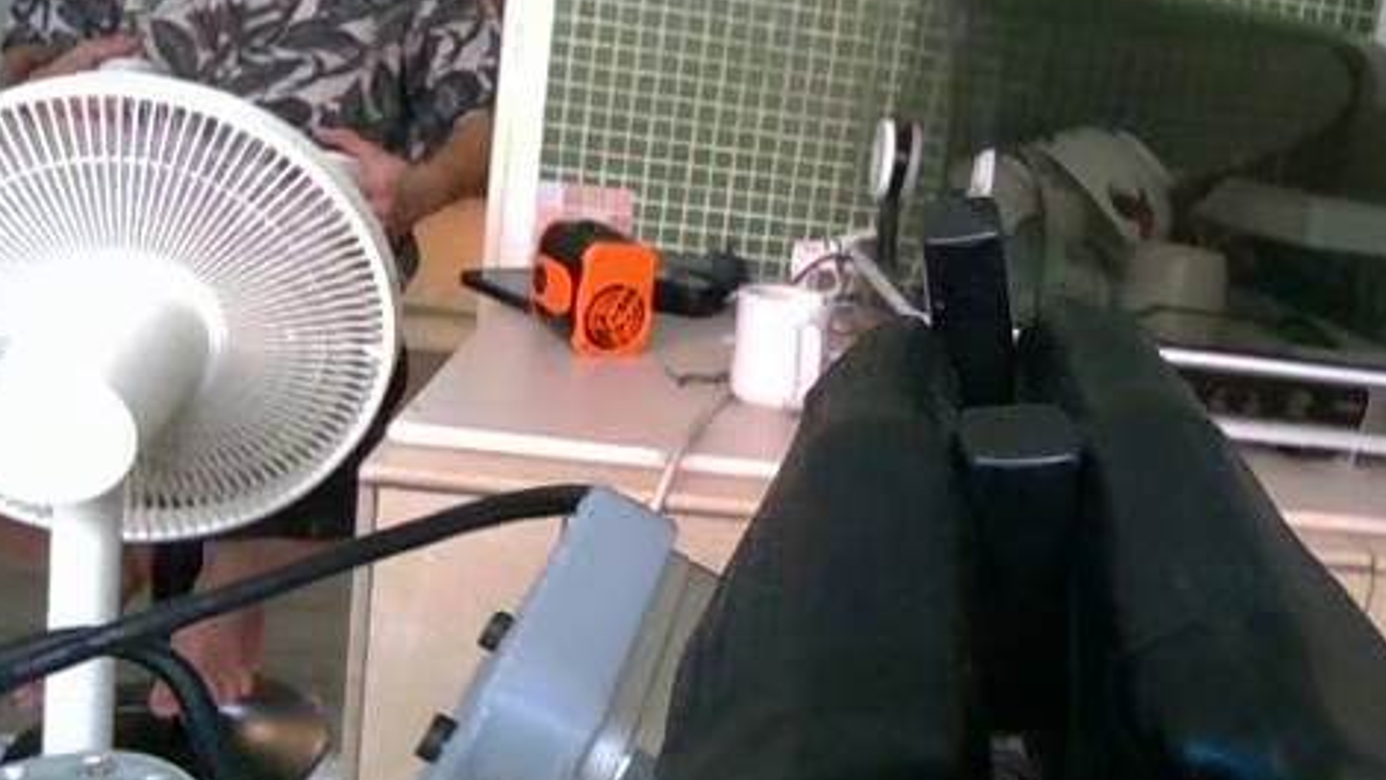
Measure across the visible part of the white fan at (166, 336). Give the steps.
Actual span: about 31.8 cm
Edge pixels: (166, 78), (166, 537)
Apparent span = 537 - 78 = 459 px
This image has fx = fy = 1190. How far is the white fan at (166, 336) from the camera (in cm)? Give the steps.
Distance = focal length * actual span / apparent span = 1190 * 31.8 / 459 = 82.4 cm
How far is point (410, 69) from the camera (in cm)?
133.8
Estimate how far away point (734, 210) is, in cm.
114.8
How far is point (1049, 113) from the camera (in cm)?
91.7
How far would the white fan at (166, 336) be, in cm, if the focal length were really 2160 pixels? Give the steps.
Distance = focal length * actual span / apparent span = 2160 * 31.8 / 459 = 149.6 cm
